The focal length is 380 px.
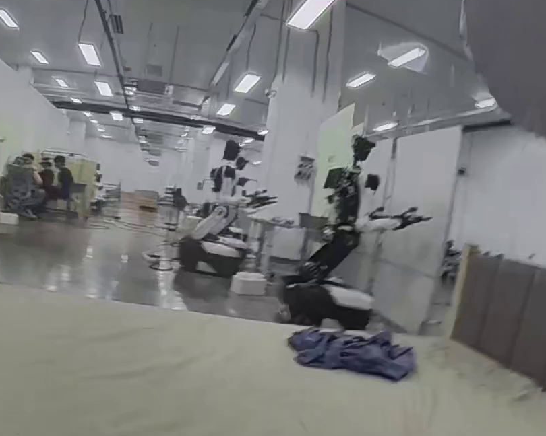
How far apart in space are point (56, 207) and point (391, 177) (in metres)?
5.61

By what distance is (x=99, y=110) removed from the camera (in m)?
6.84

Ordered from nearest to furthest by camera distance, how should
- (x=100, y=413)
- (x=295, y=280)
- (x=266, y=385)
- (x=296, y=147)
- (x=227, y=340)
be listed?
(x=100, y=413) → (x=266, y=385) → (x=227, y=340) → (x=295, y=280) → (x=296, y=147)

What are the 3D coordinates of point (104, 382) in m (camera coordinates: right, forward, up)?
(-0.263, 0.536, -0.269)

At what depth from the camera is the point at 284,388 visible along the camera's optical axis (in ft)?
2.27

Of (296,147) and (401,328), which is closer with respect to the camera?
(401,328)

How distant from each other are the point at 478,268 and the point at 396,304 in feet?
7.09

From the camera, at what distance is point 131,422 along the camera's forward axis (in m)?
0.45

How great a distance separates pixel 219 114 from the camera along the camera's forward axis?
25.649 ft

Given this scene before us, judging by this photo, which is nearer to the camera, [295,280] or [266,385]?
[266,385]

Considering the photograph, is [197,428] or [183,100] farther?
[183,100]

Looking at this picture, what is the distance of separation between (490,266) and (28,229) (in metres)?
5.58

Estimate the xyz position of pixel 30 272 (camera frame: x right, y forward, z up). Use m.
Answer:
(-2.043, 2.770, -0.439)

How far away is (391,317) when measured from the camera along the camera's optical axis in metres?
3.41

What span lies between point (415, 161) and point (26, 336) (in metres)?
3.43

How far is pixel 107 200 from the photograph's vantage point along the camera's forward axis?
6736 millimetres

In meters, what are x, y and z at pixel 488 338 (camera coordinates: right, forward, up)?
(0.788, 1.210, -0.388)

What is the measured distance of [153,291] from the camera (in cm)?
303.5

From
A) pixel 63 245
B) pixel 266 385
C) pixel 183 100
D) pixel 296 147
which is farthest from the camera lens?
pixel 183 100

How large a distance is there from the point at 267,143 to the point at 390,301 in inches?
155.06

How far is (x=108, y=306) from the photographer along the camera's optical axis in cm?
94.6

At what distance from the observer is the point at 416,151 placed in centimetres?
346.0

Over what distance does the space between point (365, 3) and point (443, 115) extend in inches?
126.96
